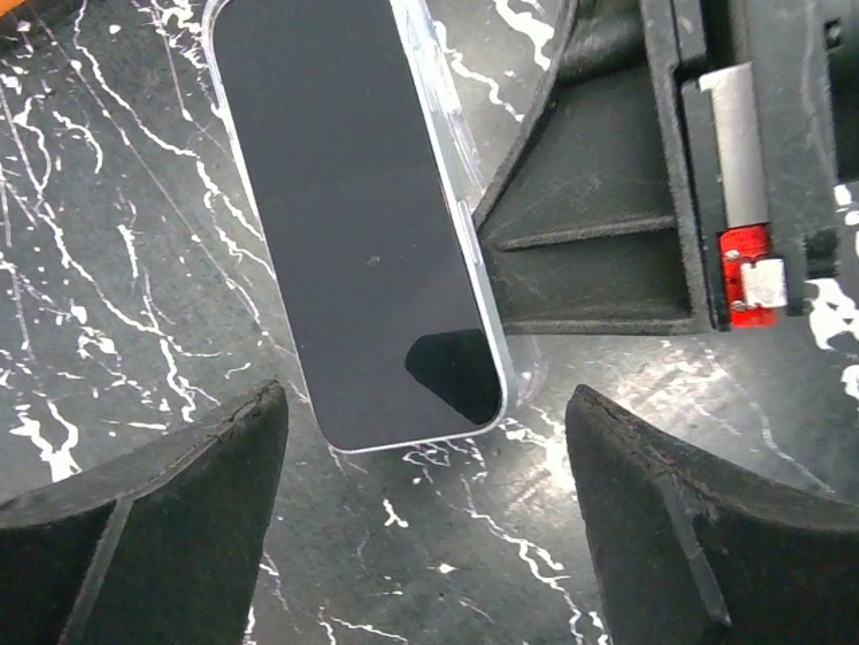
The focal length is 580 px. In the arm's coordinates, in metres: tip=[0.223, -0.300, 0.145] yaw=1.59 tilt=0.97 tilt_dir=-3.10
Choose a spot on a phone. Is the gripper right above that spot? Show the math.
Phone: pixel (350, 140)
Where the gripper would land: (426, 395)
Error right in the image ~ -0.021 m
Error up in the image ~ 0.068 m
Image right, in the arm's axes = (cos(yaw), sin(yaw)) = (cos(1.59), sin(1.59)) = (-0.019, 1.000)
Image up, in the arm's axes = (-sin(yaw), cos(yaw)) = (-1.000, -0.019)
Move = error right * image right + error up * image up = -0.021 * (-0.019, 1.000) + 0.068 * (-1.000, -0.019) = (-0.068, -0.022) m
Target = tip + move = (0.223, -0.300) + (-0.068, -0.022) = (0.155, -0.322) m
Length of the move = sqrt((-0.068)**2 + (-0.022)**2) = 0.071 m
Lined up (within 0.02 m)? 0.071 >= 0.02, so no
